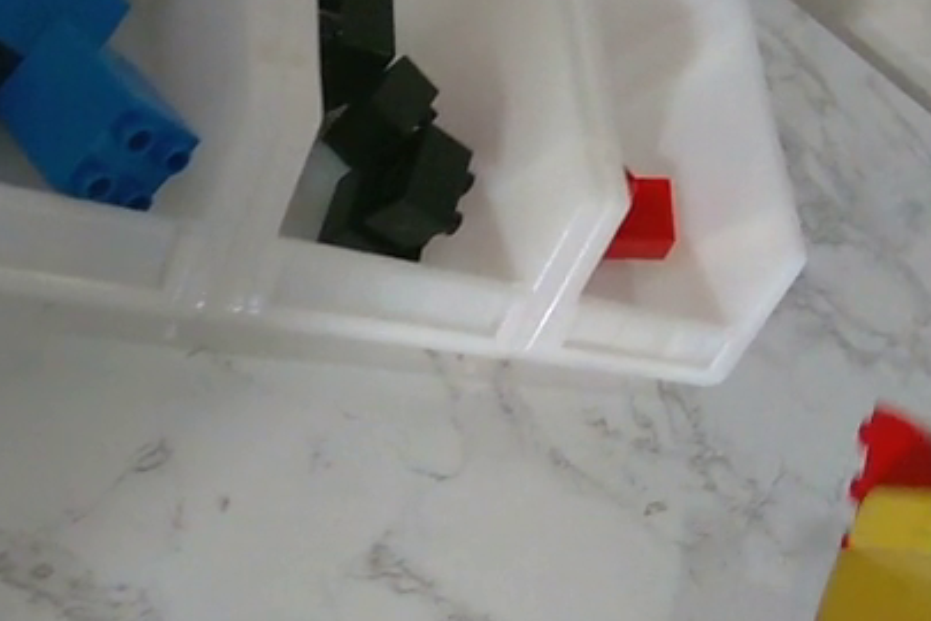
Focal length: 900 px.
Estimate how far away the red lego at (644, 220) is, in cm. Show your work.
Real size ≈ 3.6 cm
Edge pixels: (638, 259), (652, 178)
Apparent size = √((652 − 638)² + (259 − 178)²) = 82 px
Depth = focal length × real size / apparent size = 900 × 3.6 / 82 = 39.5 cm
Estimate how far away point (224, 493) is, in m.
0.277
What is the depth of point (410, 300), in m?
0.286
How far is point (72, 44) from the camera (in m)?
0.230
